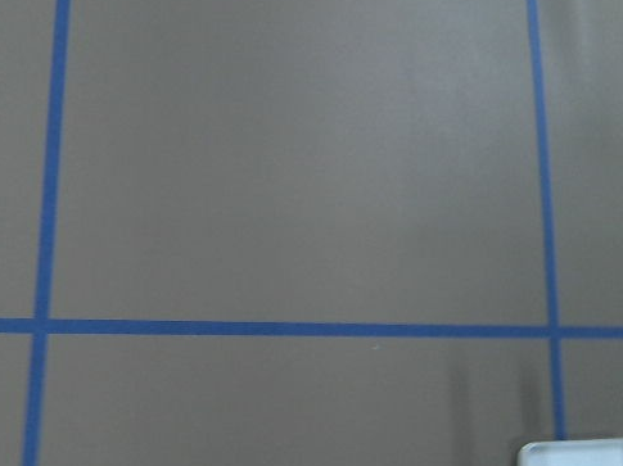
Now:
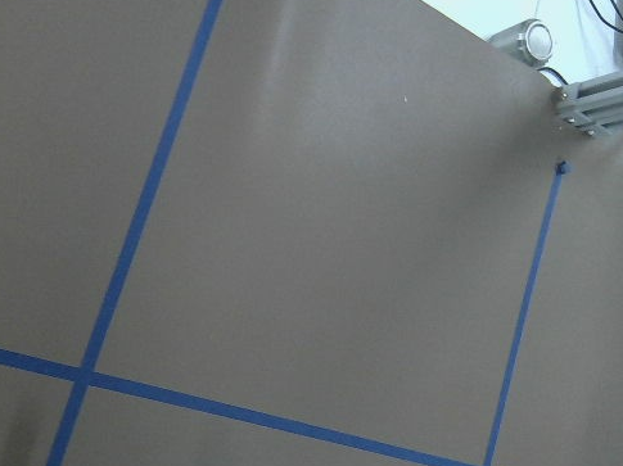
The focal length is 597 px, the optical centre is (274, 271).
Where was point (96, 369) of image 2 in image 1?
[560, 323]
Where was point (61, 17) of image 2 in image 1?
[436, 54]
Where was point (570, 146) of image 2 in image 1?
out of view
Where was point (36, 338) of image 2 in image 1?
[510, 310]
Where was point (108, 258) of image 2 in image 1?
[535, 230]
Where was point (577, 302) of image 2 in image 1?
out of view
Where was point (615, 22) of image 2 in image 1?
out of view
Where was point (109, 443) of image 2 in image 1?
[591, 382]
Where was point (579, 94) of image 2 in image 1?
out of view
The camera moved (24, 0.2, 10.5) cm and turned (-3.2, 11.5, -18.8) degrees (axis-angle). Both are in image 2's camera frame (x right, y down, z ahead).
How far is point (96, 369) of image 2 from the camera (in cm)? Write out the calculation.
Match in image 1: (560, 323)
Lens distortion: small
Without the rotation = (560, 323) rotated by (3.2, -11.5, 18.8) degrees = (401, 352)
Parallax in x = 401 - 96 = 305 px
Pixels from centre = 401 - 274 = 127 px
Depth = (focal length * move right - pixels from centre * move ahead) / parallax = (597 * 24 - 127 * 10.5) / 305 = (14328 - 1333.5) / 305 = 12994.5 / 305 = 42.6 cm
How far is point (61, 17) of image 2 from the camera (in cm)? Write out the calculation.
Match in image 1: (436, 54)
Lens distortion: small
Without the rotation = (436, 54) rotated by (3.2, -11.5, 18.8) degrees = (381, 70)
Parallax in x = 381 - 61 = 320 px
Pixels from centre = 381 - 274 = 107 px
Depth = (focal length * move right - pixels from centre * move ahead) / parallax = (597 * 24 - 107 * 10.5) / 320 = (14328 - 1123.5) / 320 = 13204.5 / 320 = 41.3 cm
